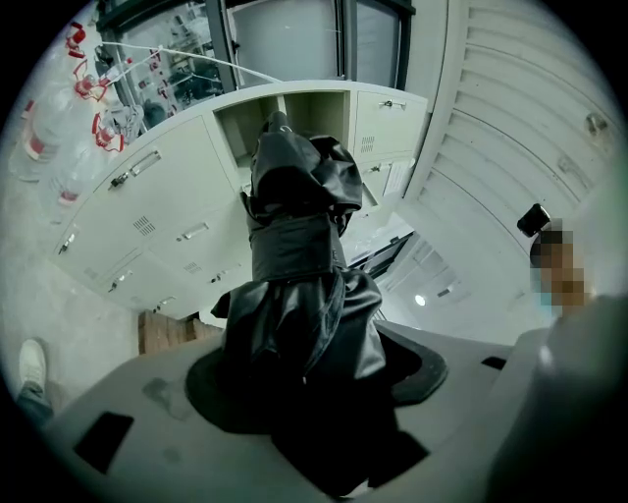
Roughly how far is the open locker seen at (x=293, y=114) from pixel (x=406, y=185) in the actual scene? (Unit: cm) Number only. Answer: 158.9
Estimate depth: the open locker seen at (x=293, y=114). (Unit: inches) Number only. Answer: 23.7
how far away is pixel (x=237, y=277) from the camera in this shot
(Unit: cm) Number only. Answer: 73.0
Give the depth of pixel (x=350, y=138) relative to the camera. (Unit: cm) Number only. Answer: 46.5
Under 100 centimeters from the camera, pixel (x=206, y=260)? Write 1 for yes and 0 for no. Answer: 1
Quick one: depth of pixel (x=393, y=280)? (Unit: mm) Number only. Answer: 4316
